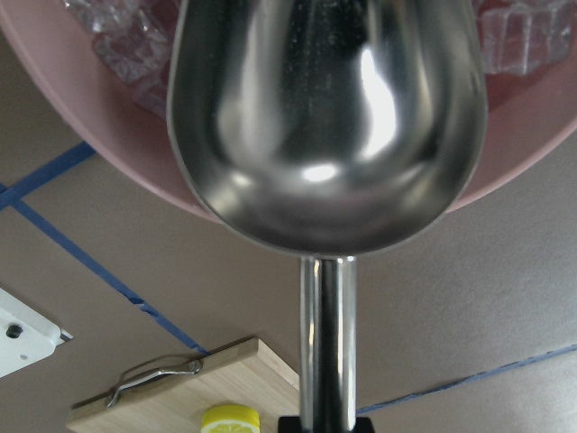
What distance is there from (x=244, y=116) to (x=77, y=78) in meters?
0.063

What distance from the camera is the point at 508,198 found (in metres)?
0.288

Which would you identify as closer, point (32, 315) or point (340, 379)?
point (340, 379)

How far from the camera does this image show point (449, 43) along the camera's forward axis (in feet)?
0.423

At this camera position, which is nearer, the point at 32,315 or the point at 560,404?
the point at 32,315

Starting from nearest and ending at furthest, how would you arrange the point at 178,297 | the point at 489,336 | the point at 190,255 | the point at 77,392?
the point at 190,255, the point at 178,297, the point at 489,336, the point at 77,392

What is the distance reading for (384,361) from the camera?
1.333 feet

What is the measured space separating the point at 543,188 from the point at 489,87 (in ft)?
0.495

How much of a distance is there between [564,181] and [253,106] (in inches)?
9.77

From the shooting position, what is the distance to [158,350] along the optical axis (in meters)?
0.383

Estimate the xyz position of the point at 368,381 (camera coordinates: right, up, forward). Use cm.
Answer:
(8.1, -17.1, 42.9)

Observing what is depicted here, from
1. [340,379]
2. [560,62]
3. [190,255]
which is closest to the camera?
[340,379]

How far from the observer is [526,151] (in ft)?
0.499

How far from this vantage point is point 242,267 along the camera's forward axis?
32.0 centimetres

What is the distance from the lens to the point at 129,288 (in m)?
0.330

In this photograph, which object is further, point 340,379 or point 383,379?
point 383,379

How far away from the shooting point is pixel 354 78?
0.410 ft

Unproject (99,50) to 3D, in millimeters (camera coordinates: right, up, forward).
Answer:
(-69, 60, 151)

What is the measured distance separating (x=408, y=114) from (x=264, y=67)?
46 mm

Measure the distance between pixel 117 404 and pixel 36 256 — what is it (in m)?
0.189

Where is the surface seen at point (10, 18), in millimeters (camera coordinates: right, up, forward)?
(-82, 58, 121)

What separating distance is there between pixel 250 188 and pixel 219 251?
186 millimetres

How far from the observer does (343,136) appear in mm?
127
